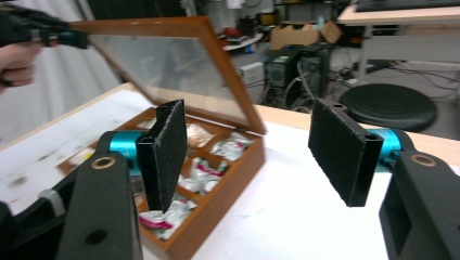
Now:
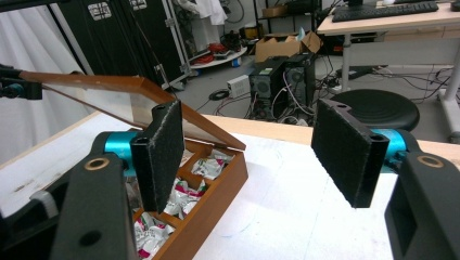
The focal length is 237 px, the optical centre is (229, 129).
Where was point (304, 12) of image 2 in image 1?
[324, 0]
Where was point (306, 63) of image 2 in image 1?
[322, 53]
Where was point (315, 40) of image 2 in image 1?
[334, 30]
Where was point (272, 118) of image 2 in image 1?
[284, 107]
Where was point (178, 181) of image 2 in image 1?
[199, 160]
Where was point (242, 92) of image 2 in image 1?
[255, 79]
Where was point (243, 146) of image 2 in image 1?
[264, 131]
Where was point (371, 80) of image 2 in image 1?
[388, 75]
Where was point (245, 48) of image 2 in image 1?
[261, 34]
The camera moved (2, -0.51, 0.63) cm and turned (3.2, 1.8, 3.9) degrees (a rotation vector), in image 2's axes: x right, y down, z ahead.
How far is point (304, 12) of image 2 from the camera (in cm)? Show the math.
Match in image 1: (324, 0)
Lens distortion: small
Without the rotation = (324, 0) rotated by (-3.2, -1.8, -3.9) degrees = (305, 12)
Shift in x = 305 - 304 = 1 px, too small to triangulate
Depth: about 271.8 cm
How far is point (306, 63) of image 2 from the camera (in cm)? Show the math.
Match in image 1: (322, 53)
Lens distortion: small
Without the rotation = (322, 53) rotated by (-3.2, -1.8, -3.9) degrees = (307, 62)
Shift in x = 307 - 306 = 1 px, too small to triangulate
Depth: about 165.8 cm
